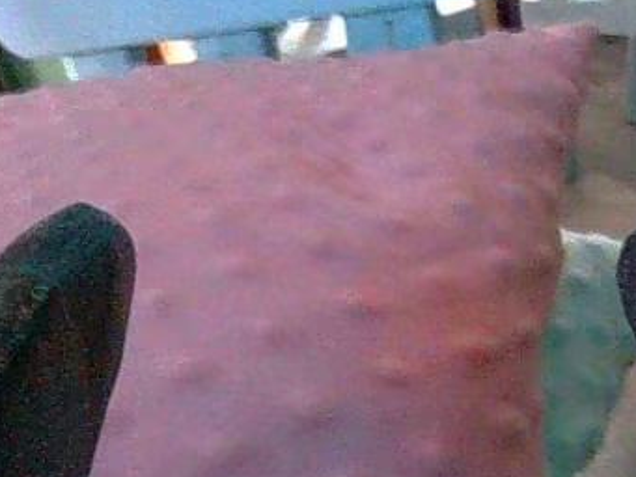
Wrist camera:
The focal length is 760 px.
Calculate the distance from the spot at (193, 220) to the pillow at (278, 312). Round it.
5 cm.

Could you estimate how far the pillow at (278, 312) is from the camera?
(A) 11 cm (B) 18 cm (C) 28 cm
B

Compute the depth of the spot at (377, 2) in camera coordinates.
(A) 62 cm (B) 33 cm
B

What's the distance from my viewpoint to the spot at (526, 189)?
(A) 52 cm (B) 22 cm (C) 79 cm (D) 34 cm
B

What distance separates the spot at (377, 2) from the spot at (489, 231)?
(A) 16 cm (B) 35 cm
A

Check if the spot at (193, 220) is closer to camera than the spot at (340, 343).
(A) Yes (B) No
B

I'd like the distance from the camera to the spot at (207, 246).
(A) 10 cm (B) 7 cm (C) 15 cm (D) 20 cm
D

